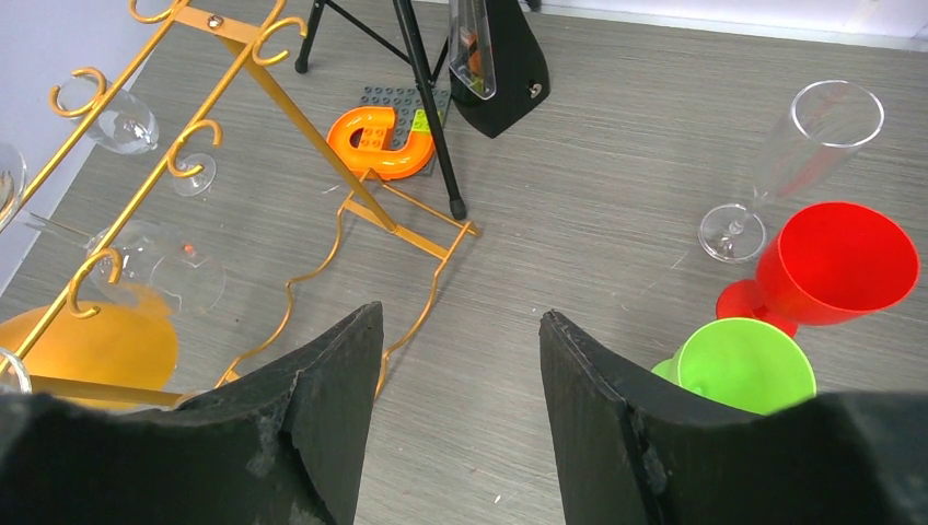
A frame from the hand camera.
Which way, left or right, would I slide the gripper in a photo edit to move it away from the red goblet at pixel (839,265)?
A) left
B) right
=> A)
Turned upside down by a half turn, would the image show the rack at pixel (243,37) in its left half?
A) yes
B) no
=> B)
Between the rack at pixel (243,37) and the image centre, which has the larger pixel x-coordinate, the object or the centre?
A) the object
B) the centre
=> B)
